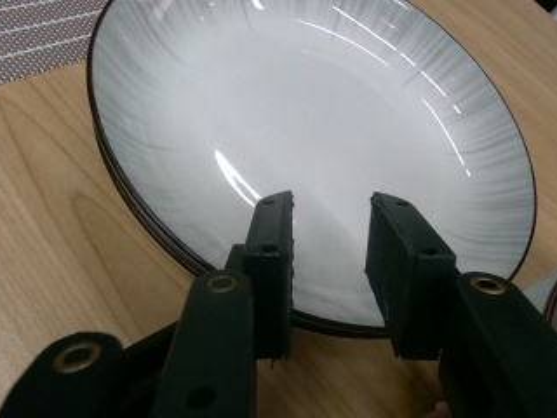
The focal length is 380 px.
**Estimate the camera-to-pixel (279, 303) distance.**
About 3.0 in.

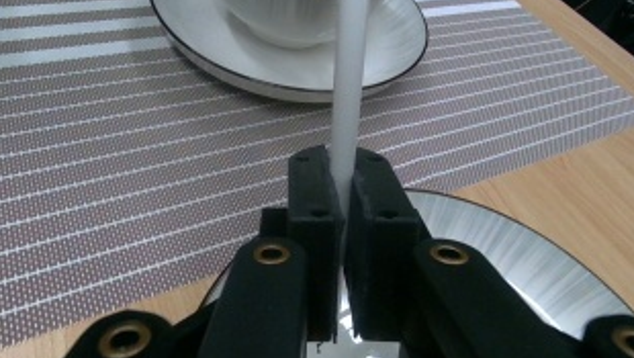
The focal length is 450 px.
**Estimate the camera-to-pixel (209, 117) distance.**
About 9.5 in.

